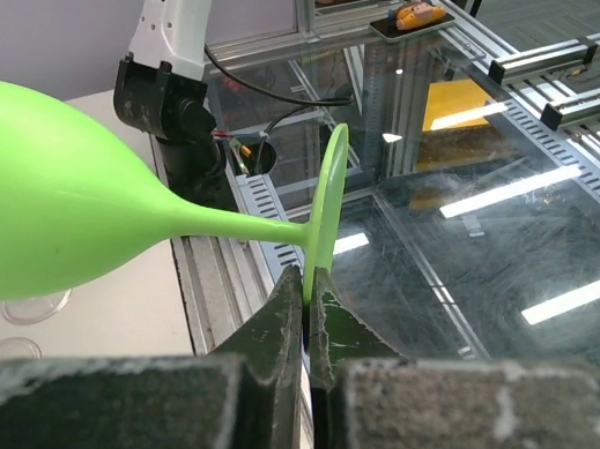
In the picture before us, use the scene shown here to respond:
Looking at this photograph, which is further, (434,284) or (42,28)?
(42,28)

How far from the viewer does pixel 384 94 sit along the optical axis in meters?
0.661

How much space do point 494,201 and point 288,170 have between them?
0.248 m

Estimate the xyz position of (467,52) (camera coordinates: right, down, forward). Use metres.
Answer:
(0.275, -0.282, 0.724)

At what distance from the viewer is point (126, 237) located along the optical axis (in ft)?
0.472

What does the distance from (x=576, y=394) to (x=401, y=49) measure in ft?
2.585

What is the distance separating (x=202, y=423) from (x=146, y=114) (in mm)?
459

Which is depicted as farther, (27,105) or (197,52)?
(197,52)

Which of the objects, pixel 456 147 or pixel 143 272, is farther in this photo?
pixel 456 147

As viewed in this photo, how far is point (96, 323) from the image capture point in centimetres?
44.3

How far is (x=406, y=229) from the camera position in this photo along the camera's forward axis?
491mm

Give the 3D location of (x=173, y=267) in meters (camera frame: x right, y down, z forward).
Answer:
(-0.133, 0.045, 0.481)

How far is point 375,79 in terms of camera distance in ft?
2.256

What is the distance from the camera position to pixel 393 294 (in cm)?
43.8

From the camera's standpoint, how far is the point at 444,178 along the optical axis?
539mm

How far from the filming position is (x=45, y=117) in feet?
0.454

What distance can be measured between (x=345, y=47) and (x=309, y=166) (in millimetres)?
301

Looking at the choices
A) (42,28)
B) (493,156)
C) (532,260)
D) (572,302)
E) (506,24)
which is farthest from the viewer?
(506,24)

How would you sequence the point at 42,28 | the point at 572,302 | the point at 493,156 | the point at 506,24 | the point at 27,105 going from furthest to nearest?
the point at 506,24, the point at 42,28, the point at 493,156, the point at 572,302, the point at 27,105

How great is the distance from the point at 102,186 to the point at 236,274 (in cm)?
33.7

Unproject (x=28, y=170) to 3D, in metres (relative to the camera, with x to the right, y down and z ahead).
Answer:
(-0.077, -0.015, 0.129)

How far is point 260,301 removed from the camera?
44.4 centimetres

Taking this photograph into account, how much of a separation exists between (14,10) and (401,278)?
0.654 metres
